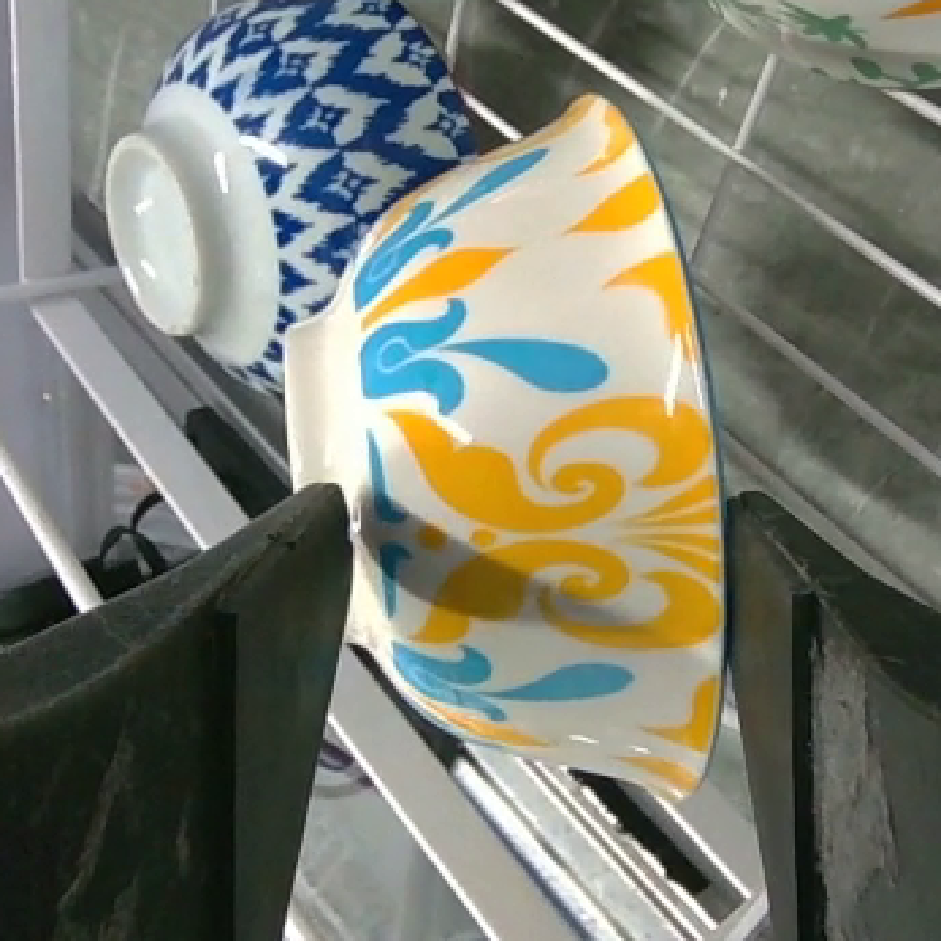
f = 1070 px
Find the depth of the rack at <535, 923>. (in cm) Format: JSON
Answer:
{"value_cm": 20.7}
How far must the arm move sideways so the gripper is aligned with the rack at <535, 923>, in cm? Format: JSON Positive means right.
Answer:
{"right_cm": -0.5}
